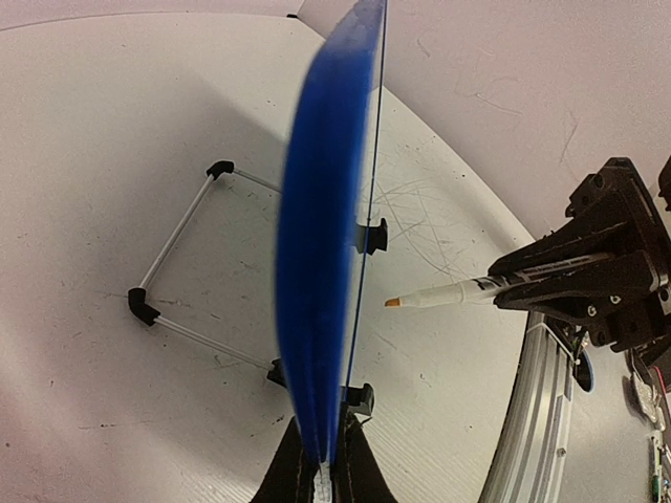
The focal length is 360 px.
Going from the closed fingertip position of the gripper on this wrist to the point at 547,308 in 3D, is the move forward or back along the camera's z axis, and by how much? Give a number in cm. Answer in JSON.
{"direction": "forward", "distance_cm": 6.5}

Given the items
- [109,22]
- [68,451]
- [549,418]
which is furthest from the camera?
[109,22]

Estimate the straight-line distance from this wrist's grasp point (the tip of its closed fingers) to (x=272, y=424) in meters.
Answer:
0.13

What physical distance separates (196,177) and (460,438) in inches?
12.59

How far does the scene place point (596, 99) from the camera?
48.3 cm

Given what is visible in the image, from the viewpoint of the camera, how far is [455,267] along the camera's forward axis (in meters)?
0.41

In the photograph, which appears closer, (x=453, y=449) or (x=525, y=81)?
(x=453, y=449)

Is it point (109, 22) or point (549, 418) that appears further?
point (109, 22)

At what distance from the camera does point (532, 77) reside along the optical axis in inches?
21.32

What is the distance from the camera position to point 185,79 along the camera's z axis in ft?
1.18

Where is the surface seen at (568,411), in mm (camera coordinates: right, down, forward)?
(307, 211, 346)

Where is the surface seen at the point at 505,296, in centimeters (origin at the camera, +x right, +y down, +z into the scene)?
(8.3, 2.4, 15.0)

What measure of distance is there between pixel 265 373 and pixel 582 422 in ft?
1.46

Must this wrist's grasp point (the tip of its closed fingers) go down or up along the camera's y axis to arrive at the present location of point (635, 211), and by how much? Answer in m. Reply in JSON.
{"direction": "up", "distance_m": 0.069}

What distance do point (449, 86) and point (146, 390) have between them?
2.310 ft

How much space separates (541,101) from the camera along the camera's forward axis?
1.796 feet

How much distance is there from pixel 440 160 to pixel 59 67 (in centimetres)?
57.0

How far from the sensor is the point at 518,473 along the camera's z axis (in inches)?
10.03

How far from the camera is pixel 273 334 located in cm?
24.0

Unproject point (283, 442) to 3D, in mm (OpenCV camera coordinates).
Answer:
(-10, 47, 75)

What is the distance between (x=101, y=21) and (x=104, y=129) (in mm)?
246

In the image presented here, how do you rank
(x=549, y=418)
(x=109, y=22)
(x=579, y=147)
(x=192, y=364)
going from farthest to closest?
(x=579, y=147) > (x=109, y=22) > (x=549, y=418) > (x=192, y=364)

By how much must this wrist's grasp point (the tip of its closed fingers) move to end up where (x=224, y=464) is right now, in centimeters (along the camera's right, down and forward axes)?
(-5.8, 7.4, 7.9)

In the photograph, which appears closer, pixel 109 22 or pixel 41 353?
pixel 41 353

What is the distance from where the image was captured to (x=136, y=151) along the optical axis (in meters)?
0.27

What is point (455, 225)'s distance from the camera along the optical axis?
1.534 feet

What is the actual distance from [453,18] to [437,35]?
0.162ft
